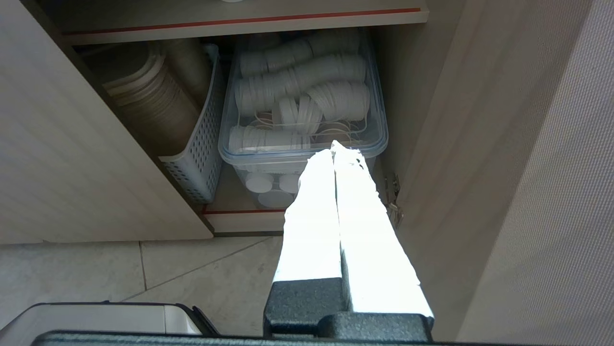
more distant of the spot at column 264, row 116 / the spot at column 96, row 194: the spot at column 264, row 116
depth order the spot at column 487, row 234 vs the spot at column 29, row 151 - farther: the spot at column 29, row 151
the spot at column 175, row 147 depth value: 60.8 cm
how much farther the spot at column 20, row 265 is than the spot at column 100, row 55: 25.5 cm
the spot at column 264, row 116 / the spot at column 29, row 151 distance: 39.3 cm
